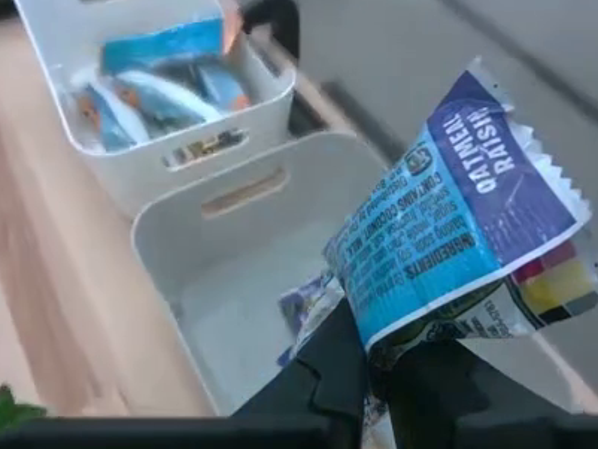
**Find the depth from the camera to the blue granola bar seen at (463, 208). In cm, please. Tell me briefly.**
Maybe 7.4cm.

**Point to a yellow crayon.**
The camera can't see the yellow crayon from here.

